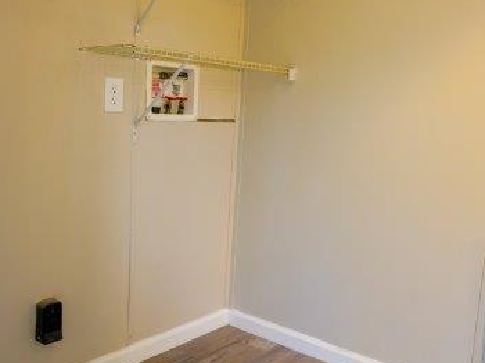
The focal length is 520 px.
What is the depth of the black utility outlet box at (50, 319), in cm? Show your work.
Edges: (48, 298), (48, 345)
Actual size ≈ 17.9 cm
Size in the image = 345 - 298 = 47 px
Depth = focal length × actual size / size in the image = 520 × 17.9 / 47 = 198.0 cm
